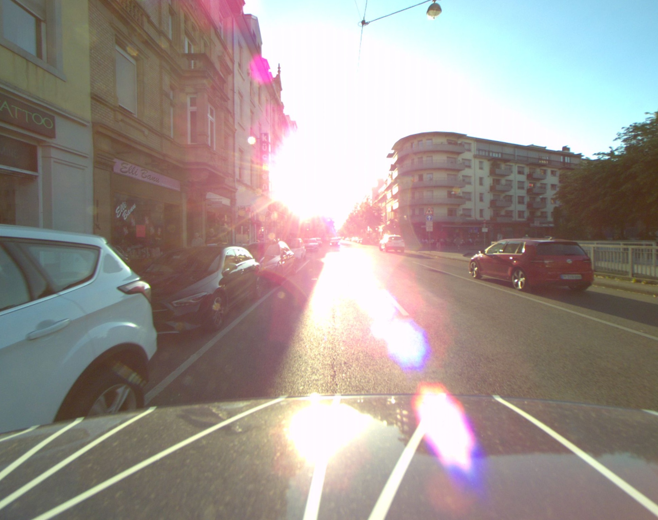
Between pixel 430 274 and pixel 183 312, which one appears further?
pixel 430 274

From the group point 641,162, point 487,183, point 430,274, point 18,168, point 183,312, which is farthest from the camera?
point 487,183

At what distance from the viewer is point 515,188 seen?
55.4 metres

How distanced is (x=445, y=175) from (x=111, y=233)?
48.9 meters

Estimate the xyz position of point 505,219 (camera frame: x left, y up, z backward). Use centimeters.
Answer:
(-3116, 720, -5284)

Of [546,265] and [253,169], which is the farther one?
[253,169]

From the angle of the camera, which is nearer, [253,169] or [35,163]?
[35,163]

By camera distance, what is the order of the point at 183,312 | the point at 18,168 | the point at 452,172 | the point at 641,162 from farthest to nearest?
1. the point at 452,172
2. the point at 641,162
3. the point at 18,168
4. the point at 183,312

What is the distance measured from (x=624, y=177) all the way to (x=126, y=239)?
27.2 metres

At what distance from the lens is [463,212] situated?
51.2 metres

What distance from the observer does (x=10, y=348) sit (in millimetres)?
1653

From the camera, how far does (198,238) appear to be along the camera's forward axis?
12699 millimetres

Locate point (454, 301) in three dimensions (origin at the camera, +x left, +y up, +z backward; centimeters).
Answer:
(-313, -103, -763)

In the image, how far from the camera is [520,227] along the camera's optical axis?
185 feet

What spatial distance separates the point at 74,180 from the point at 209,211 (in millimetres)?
7814

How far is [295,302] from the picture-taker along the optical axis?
26.7 feet

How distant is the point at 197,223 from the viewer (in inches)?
578

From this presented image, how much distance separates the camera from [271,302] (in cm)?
824

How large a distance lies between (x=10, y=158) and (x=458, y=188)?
52.8 m

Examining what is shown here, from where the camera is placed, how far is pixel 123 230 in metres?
11.2

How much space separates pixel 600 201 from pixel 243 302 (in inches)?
968

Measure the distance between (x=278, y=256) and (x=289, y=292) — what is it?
1963 millimetres

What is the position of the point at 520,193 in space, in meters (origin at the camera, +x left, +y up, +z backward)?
(-36.02, 12.54, -56.02)
